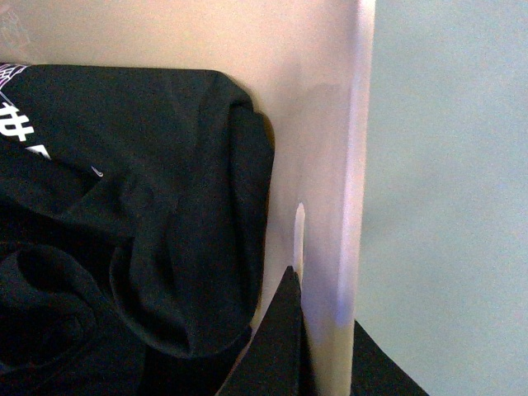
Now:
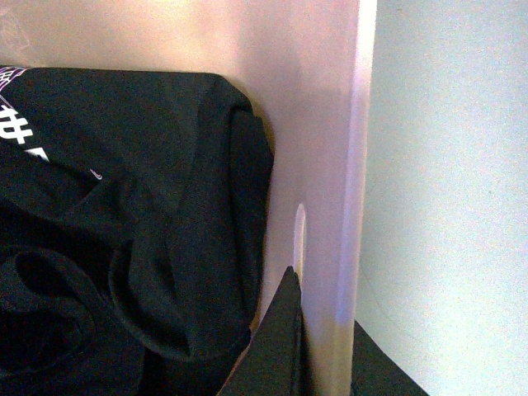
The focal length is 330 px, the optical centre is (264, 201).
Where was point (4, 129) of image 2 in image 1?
[5, 126]
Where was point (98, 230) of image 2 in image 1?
[101, 228]
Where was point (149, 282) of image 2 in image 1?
[151, 279]
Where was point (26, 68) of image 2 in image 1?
[27, 65]
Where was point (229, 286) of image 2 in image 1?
[231, 283]
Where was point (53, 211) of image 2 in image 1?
[56, 209]
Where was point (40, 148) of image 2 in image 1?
[41, 146]
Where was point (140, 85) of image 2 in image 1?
[142, 83]
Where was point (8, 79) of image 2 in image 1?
[9, 76]
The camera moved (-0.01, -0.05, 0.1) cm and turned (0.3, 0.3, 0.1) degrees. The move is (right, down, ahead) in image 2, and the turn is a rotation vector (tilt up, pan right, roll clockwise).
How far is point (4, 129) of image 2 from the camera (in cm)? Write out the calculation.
Match in image 1: (5, 126)
Lens distortion: small
With the camera's turn undone = (5, 126) rotated by (-0.3, -0.3, -0.1) degrees = (2, 128)
Disparity in x = 2 - 4 = -2 px, too small to triangulate
Depth by eye ≈ 22.1 cm
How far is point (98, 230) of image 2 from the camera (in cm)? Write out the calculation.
Match in image 1: (101, 228)
Lens distortion: small
With the camera's turn undone = (101, 228) rotated by (-0.3, -0.3, -0.1) degrees = (99, 230)
Disparity in x = 99 - 98 = 1 px, too small to triangulate
Depth by eye ≈ 22.6 cm
